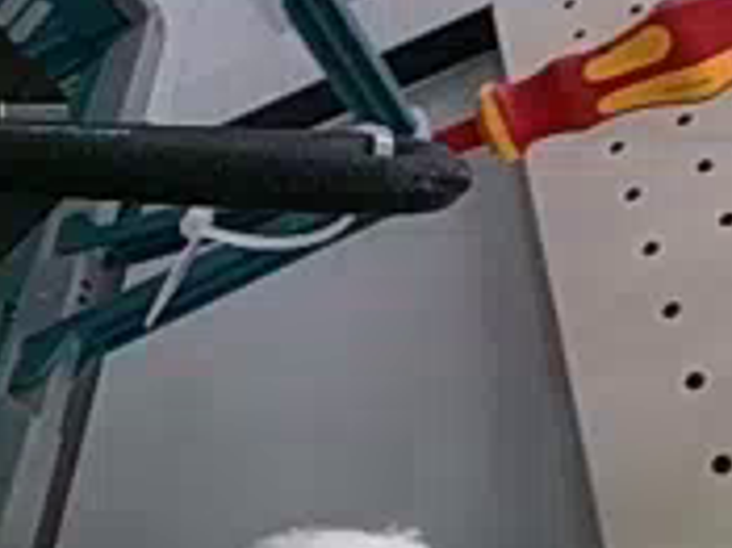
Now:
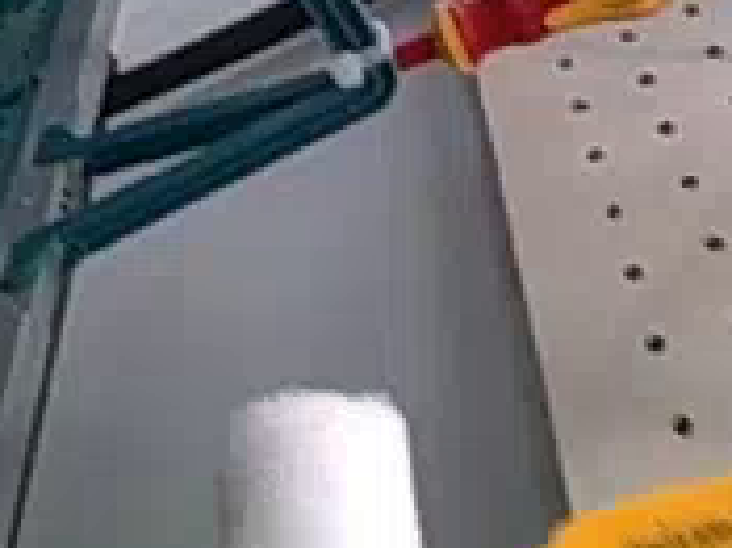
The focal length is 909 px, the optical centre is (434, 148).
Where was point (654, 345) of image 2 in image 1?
[721, 465]
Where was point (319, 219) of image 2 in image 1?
[358, 308]
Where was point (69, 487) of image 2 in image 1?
out of view
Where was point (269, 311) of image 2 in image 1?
[303, 406]
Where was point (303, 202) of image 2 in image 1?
[341, 289]
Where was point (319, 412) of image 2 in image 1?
out of view
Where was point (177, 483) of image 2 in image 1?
out of view
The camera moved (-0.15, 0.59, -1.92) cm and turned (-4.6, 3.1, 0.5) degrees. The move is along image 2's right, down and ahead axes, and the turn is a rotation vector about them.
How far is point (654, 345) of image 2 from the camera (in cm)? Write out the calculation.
In image 1: (721, 465)
Lens distortion: small
With the camera's turn undone = (721, 465) rotated by (4.6, -3.1, -0.5) degrees = (664, 379)
Shift in y = 379 - 345 = 34 px
Pixels from centre = 379 - 148 = 231 px
Depth = (focal length * move down - pixels from centre * move ahead) / shift = (909 * 0.59 - 231 * (-1.92)) / 34 = (536.31 - (-443.52)) / 34 = 979.83 / 34 = 28.8 cm
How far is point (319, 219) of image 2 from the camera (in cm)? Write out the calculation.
In image 1: (358, 308)
Lens distortion: small
With the camera's turn undone = (358, 308) rotated by (4.6, -3.1, -0.5) degrees = (310, 235)
Shift in y = 235 - 219 = 16 px
Pixels from centre = 235 - 148 = 87 px
Depth = (focal length * move down - pixels from centre * move ahead) / shift = (909 * 0.59 - 87 * (-1.92)) / 16 = (536.31 - (-167.04)) / 16 = 703.35 / 16 = 44.0 cm
